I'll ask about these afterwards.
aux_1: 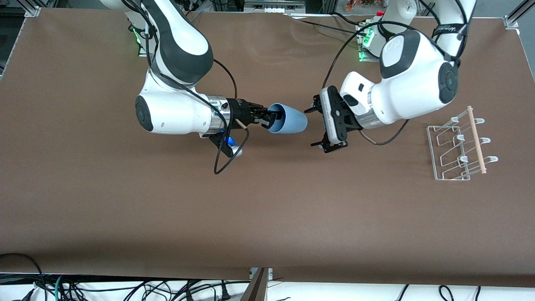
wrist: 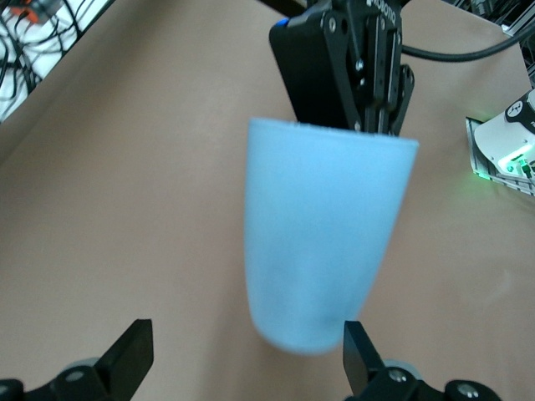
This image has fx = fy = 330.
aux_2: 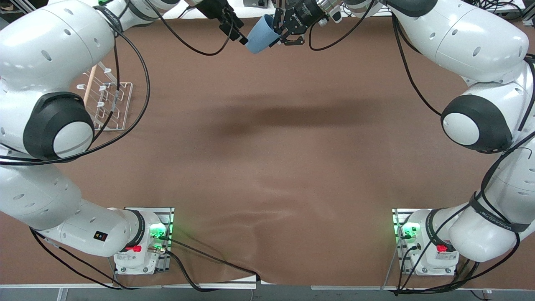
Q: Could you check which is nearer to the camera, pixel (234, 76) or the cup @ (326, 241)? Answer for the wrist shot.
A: the cup @ (326, 241)
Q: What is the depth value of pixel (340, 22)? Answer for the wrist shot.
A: 0.159 meters
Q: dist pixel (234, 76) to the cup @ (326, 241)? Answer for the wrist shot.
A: 0.624 meters
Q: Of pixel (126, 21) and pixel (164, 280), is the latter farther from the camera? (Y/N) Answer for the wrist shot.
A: N
